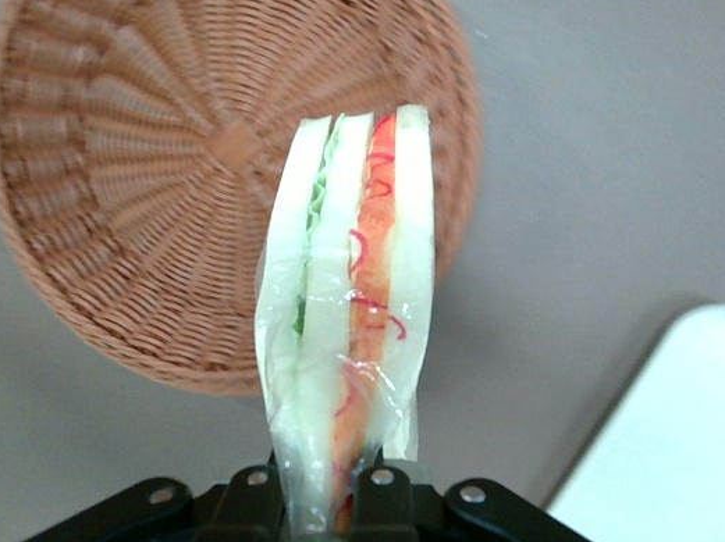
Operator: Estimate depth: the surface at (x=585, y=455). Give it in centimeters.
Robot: 36 cm, roughly.
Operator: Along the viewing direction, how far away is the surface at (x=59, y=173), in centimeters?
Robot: The depth is 35 cm.
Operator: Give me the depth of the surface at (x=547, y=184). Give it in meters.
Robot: Depth: 0.33 m.
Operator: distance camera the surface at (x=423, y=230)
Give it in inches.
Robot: Estimated at 6 in.
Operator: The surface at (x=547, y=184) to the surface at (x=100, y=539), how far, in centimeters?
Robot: About 30 cm apart.
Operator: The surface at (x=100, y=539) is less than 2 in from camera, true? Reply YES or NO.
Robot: NO
